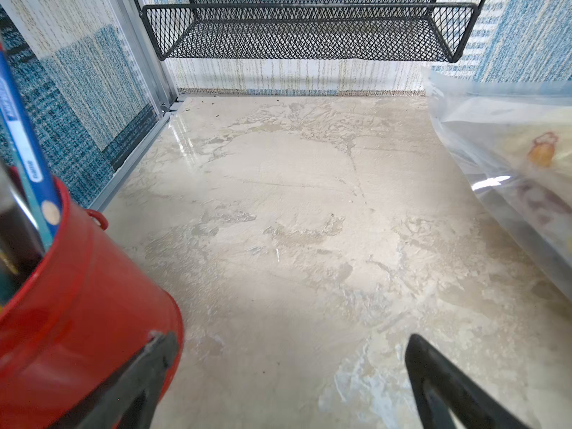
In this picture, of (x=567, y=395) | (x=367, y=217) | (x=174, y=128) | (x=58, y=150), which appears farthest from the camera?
(x=174, y=128)

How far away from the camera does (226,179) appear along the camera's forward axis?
0.274m

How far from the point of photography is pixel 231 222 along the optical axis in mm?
234

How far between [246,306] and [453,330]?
0.482ft

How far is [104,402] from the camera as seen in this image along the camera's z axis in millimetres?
63

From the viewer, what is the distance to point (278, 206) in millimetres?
242

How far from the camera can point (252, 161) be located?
0.950ft

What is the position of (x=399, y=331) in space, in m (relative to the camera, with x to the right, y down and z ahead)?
(0.079, 0.076, 0.165)

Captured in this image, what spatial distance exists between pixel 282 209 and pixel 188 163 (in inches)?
5.62

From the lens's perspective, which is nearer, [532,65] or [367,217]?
[367,217]

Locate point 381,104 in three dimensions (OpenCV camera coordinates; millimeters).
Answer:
(143, -155, 353)

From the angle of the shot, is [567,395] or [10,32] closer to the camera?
[567,395]

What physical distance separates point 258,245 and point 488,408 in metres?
0.174

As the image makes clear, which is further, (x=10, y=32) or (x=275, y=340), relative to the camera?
(x=10, y=32)

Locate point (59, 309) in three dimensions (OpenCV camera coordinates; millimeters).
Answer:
(-82, 32, 91)

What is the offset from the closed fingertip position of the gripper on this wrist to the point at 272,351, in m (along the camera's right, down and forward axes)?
(-0.013, 0.038, 0.067)

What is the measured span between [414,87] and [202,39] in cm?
33.0

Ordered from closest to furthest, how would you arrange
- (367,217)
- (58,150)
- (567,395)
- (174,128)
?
(567,395), (367,217), (58,150), (174,128)

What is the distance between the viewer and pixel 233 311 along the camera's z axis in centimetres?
18.2

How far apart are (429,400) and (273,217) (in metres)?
0.176

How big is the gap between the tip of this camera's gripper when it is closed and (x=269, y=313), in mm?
87

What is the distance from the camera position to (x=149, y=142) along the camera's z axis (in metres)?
0.346

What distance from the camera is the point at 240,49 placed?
0.333 m

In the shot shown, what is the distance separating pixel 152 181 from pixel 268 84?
243 mm

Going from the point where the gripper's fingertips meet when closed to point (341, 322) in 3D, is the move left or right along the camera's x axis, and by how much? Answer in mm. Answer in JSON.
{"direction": "right", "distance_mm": 37}

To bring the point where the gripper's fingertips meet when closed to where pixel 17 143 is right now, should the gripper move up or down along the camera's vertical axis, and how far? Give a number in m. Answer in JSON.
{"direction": "up", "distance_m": 0.073}

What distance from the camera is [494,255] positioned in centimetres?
19.3
